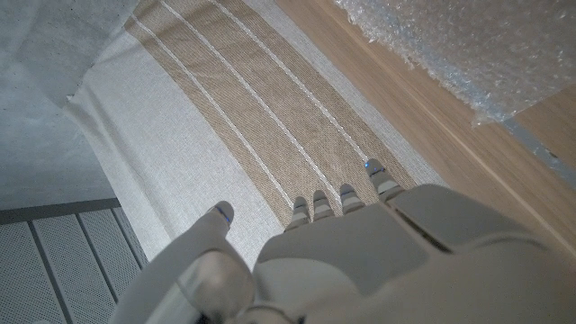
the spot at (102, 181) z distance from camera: 50.8 in
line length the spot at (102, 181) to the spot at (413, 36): 67.2 in
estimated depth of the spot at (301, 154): 21.0 in
